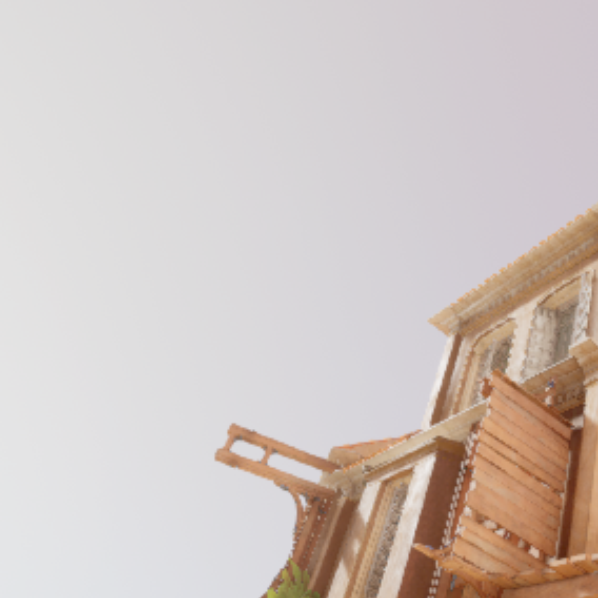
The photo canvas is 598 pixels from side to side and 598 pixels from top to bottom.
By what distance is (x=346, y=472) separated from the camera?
16564mm

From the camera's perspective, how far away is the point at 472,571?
27.4 ft

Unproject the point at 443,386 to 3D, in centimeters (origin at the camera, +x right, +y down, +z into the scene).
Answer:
(339, 208, 1536)

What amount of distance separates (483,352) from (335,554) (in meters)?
5.91

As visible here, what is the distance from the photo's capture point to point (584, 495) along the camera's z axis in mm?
8897

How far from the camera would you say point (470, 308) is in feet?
53.3

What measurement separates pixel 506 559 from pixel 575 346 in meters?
3.77

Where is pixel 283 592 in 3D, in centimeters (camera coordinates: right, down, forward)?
(-32, 676, 1530)

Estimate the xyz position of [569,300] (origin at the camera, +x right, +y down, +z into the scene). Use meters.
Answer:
(5.69, 0.03, 13.43)

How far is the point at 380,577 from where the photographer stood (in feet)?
41.0

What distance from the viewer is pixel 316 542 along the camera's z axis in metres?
16.3

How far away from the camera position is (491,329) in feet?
50.1

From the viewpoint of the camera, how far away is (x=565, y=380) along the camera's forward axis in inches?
433

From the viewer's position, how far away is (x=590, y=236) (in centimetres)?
1330
